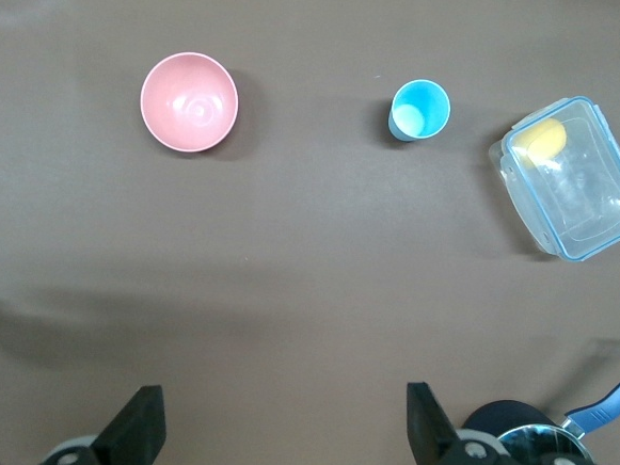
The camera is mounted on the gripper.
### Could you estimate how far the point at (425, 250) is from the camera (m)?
0.63 m from the camera.

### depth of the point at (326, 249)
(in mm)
Looks like 626 mm.

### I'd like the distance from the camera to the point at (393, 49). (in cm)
The point at (393, 49) sits about 61 cm away.

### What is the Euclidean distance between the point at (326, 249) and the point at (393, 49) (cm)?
Roughly 31 cm.

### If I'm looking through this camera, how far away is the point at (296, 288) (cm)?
Estimated at 63 cm.

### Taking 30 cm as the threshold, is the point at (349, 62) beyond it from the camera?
Yep.

